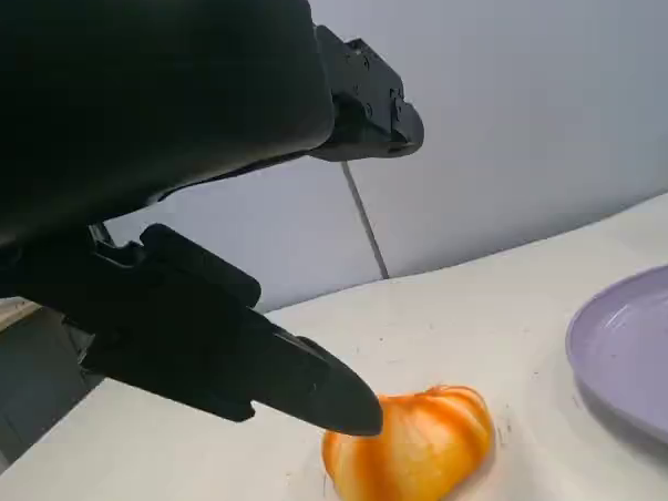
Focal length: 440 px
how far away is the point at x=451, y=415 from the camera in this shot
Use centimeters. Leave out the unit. 25.6
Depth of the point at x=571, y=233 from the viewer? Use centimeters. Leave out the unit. 53.7
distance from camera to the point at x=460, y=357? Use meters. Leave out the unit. 0.385
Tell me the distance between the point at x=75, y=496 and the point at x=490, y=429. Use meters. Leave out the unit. 0.374
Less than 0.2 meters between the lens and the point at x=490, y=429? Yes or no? No
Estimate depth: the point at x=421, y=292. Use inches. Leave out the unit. 21.3
